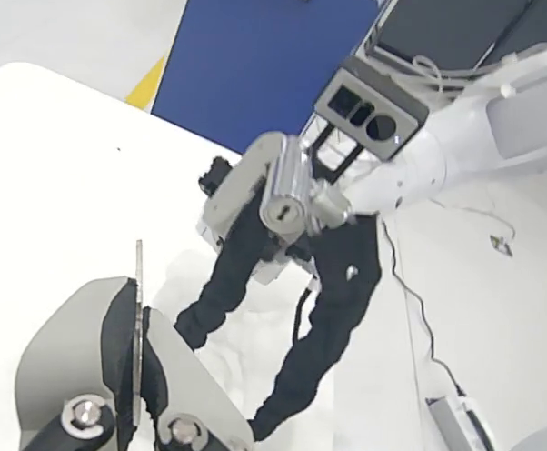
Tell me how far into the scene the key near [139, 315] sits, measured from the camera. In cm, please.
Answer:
Looks like 11.6 centimetres.
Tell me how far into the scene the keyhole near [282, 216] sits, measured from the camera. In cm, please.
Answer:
Looks like 19.2 centimetres.
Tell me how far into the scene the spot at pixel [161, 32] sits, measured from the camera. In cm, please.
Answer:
Looks like 284.1 centimetres.
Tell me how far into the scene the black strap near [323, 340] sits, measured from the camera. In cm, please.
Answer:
Looks like 23.2 centimetres.
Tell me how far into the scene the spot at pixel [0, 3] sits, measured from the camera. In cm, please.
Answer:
Looks like 223.8 centimetres.
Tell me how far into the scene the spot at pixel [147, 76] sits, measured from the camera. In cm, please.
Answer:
Looks like 232.8 centimetres.
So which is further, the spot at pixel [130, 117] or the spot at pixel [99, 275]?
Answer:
The spot at pixel [130, 117] lies farther out.
